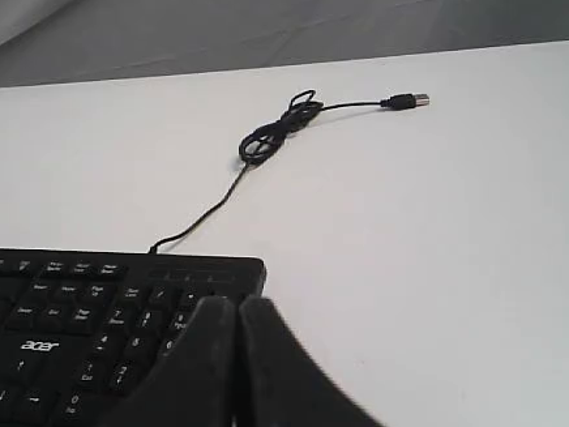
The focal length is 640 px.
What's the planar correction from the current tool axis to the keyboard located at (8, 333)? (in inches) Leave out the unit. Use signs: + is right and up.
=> -4.9, -5.1
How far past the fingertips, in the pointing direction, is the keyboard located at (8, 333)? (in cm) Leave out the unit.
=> 22.1
